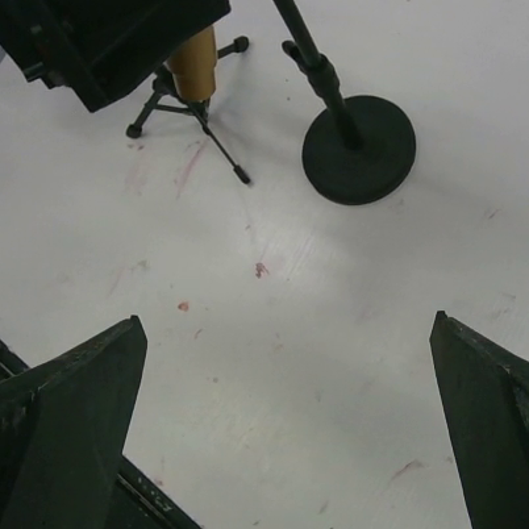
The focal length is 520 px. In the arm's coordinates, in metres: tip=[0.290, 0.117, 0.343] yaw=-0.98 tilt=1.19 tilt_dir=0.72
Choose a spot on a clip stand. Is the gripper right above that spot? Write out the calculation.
Clip stand: at (359, 149)
Going straight down, the gripper lands at: (420, 389)
Offset right in the picture ≈ -0.039 m
Offset up in the picture ≈ 0.229 m
Picture right, in the arm's axes = (cos(yaw), sin(yaw)) = (cos(-0.98), sin(-0.98)) = (0.557, -0.830)
Picture up, in the arm's axes = (-sin(yaw), cos(yaw)) = (0.830, 0.557)
Move = offset right · picture right + offset up · picture up = -0.039 · (0.557, -0.830) + 0.229 · (0.830, 0.557) = (0.168, 0.160) m
Target = tip + move = (0.290, 0.117) + (0.168, 0.160) = (0.458, 0.277) m
Distance to move = √(0.168² + 0.160²) = 0.232 m
Lined up (within 0.02 m)? 0.232 ≥ 0.02, so no
